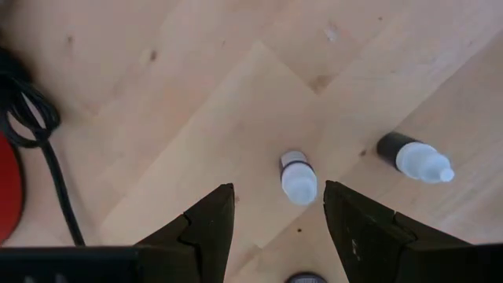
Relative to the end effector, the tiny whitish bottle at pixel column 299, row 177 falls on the right.
